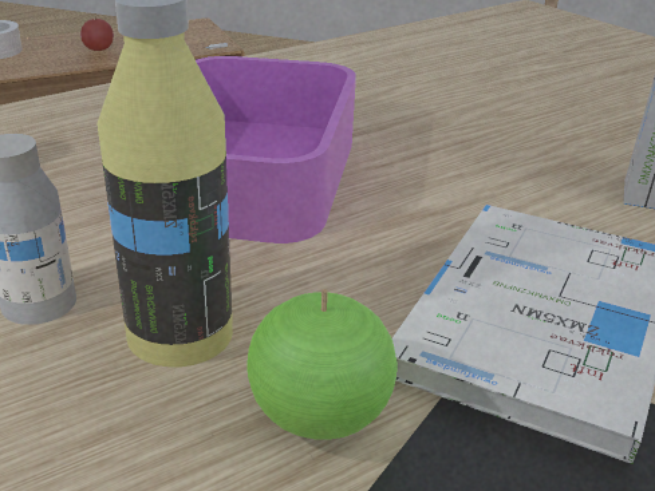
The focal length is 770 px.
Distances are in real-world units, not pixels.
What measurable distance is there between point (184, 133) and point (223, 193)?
4.3 cm

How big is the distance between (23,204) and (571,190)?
38.3 cm

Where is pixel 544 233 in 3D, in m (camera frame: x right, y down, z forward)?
(0.133, -0.007, 0.493)

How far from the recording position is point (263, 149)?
0.618 metres

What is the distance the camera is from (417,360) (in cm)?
38.3

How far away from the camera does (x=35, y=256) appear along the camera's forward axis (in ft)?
1.309

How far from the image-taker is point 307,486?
33.2 cm

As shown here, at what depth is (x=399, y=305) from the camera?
449 mm

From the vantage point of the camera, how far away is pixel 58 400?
0.369m

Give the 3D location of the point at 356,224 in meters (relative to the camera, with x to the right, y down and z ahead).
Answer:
(0.019, -0.014, 0.528)

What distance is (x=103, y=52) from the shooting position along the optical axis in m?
1.537

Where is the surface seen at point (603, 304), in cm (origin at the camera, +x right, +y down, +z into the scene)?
(14.7, 3.2, 43.0)

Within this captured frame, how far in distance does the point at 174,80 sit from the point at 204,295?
0.351ft

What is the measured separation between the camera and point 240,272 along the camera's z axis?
1.550 feet

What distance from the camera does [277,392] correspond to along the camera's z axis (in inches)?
12.83

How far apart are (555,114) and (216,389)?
0.449m
